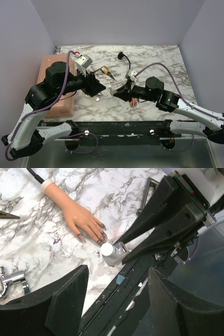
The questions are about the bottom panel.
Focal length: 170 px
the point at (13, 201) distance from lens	53.2 centimetres.
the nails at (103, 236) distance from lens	57.9 centimetres.
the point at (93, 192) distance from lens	63.2 centimetres.
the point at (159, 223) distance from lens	26.0 centimetres.
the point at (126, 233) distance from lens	24.3 centimetres.
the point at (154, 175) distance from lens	76.1 centimetres.
